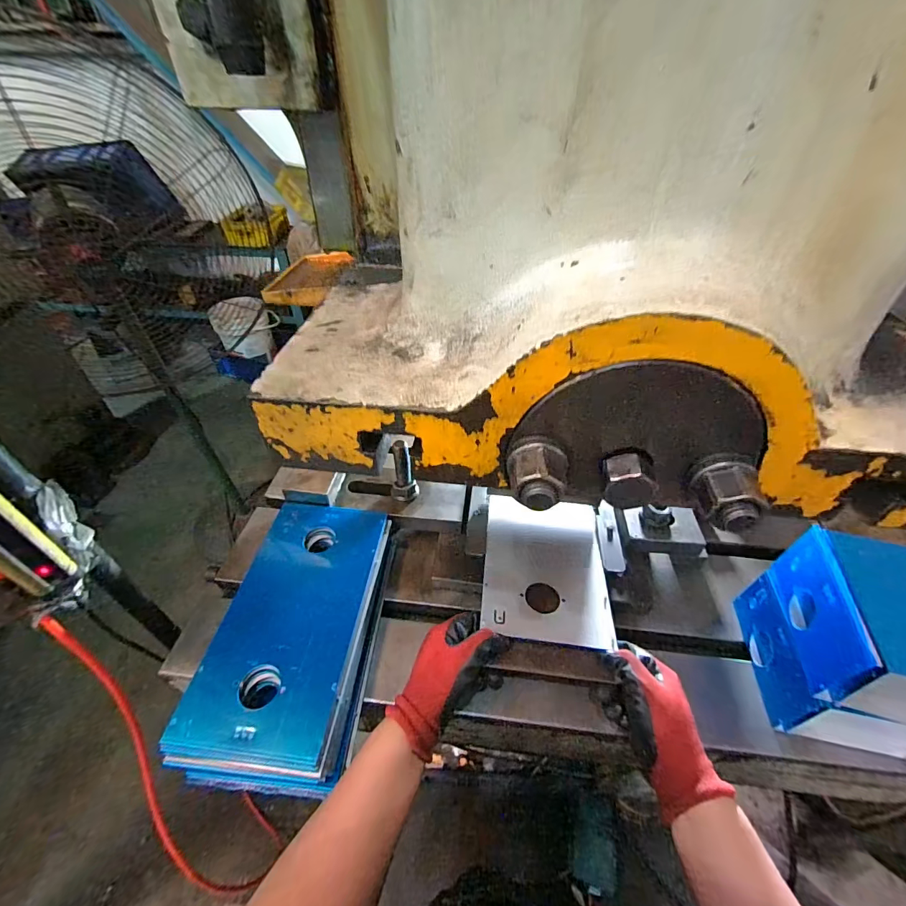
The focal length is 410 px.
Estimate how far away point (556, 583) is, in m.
0.514
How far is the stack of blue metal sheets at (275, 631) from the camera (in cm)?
47.5
